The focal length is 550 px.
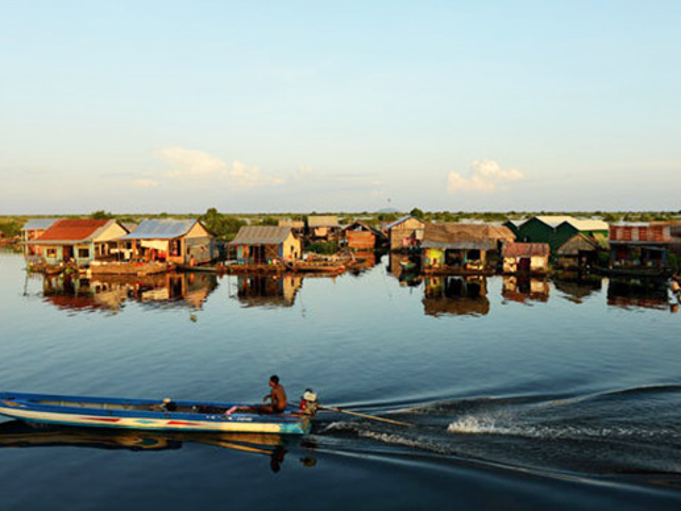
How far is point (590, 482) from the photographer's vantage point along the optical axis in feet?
49.1

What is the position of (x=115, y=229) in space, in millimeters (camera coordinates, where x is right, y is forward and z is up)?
(-31333, 77648, 3571)

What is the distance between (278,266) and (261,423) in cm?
4805

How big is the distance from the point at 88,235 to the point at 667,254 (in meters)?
72.6

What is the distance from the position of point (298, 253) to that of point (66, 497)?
197ft

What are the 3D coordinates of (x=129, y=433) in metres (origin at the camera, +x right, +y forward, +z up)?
(-7.64, 20.20, -6.49)

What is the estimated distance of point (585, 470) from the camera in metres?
15.6

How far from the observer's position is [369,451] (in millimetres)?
17770

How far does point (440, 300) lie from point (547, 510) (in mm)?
33139

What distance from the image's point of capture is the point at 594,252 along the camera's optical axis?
219 ft

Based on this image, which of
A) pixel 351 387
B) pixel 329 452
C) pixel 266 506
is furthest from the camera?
pixel 351 387

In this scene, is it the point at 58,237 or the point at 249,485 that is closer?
the point at 249,485

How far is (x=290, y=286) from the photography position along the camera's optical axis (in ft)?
185

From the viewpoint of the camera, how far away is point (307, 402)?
62.9 ft

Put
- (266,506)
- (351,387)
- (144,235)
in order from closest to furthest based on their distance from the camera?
(266,506)
(351,387)
(144,235)

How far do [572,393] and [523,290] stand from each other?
3072 centimetres

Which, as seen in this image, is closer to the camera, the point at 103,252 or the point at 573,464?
the point at 573,464

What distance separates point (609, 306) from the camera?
42.4 m

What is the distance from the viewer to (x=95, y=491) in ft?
53.2

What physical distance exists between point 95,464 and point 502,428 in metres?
13.5

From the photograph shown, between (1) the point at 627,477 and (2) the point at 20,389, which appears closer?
(1) the point at 627,477

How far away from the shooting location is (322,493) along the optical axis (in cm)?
1561

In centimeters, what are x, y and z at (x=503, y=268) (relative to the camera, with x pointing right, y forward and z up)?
(1931, 6353, -149)
